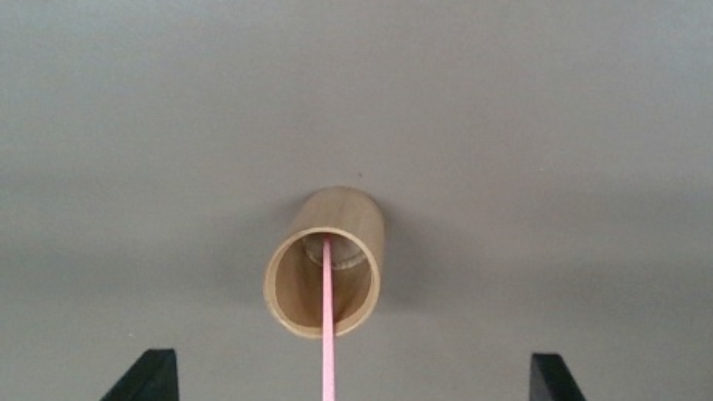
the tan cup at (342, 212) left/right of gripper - Left
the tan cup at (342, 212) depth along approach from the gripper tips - 0.282 m
